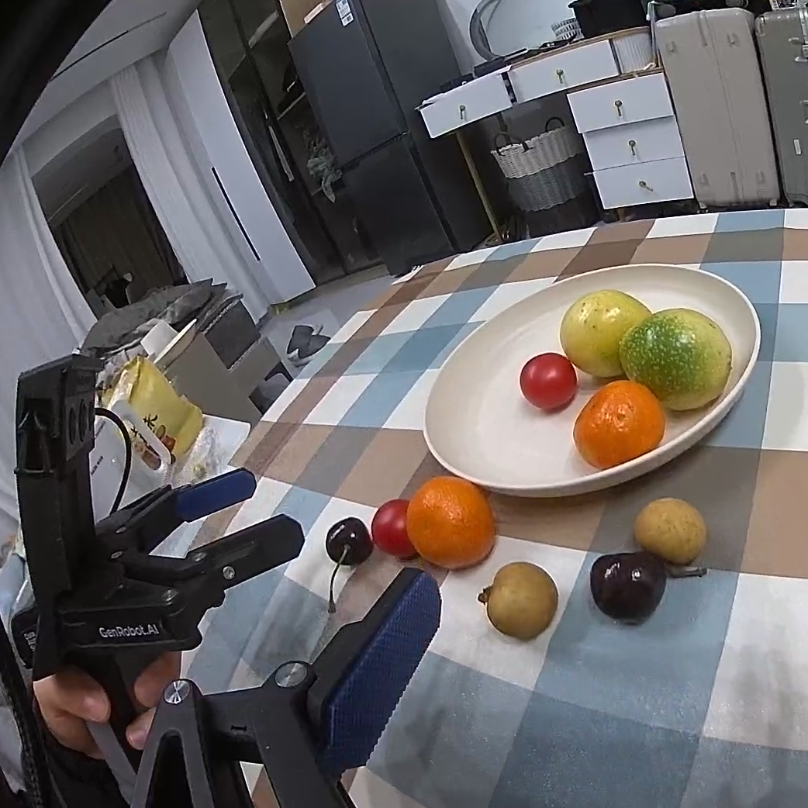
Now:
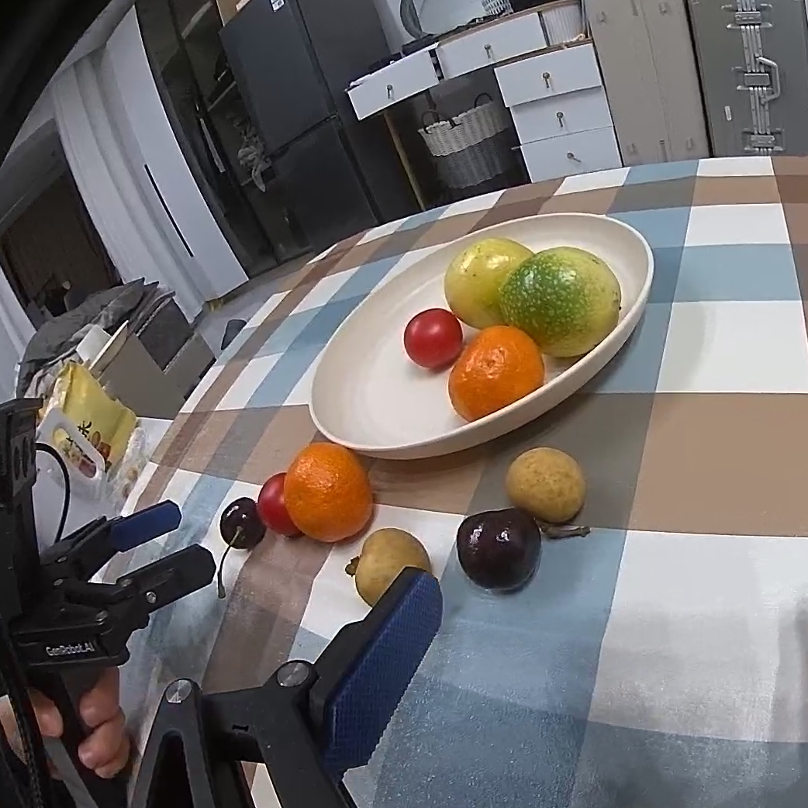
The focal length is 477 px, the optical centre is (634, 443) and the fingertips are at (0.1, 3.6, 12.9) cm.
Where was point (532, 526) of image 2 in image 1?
[660, 567]
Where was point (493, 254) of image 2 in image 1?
[611, 308]
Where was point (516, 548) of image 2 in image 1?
[647, 586]
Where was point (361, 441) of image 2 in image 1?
[484, 477]
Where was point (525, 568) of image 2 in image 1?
[651, 603]
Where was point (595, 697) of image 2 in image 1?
[708, 716]
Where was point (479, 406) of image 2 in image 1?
[608, 456]
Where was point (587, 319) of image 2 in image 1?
[705, 380]
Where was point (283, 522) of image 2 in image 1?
[401, 546]
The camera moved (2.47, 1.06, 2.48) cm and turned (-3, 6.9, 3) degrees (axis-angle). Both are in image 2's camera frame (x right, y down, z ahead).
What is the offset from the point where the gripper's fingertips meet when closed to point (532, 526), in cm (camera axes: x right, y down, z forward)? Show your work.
Same point in image 1: (660, 567)
Lens distortion: small
With the camera's turn undone = (660, 567) rotated by (3, -6.9, -3) degrees = (608, 541)
Shift in x = 608 - 532 = 76 px
Pixels from centre = 608 - 634 = -26 px
Depth = (focal length * move right - pixels from centre * move ahead) / shift = (477 * 2.47 - (-26) * 2.48) / 76 = (1178.19 - (-64.48)) / 76 = 1242.67 / 76 = 16.4 cm
Right of the camera = (x - centre x) * depth / focal length = (532 - 634) * 16.4 / 477 = -3.5 cm
Down from the camera = (y - centre y) * depth / focal length = (526 - 443) * 16.4 / 477 = 2.9 cm
Offset = (right, down, depth) - fingertips = (-3.5, 2.9, 16.4) - (0.1, 3.6, 12.9) = (-3.6, -0.7, 3.5) cm
Between the fingers? no
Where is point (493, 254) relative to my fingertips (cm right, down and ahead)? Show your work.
Same point in image 1: (611, 308)
Lens distortion: too large to triangulate
Depth ≈ 22.4 cm
Right of the camera ≈ -7.3 cm
Down from the camera ≈ -9.7 cm
Offset = (right, down, depth) - fingertips = (-7.3, -9.7, 22.4) - (0.1, 3.6, 12.9) = (-7.4, -13.3, 9.5) cm
Between the fingers? no
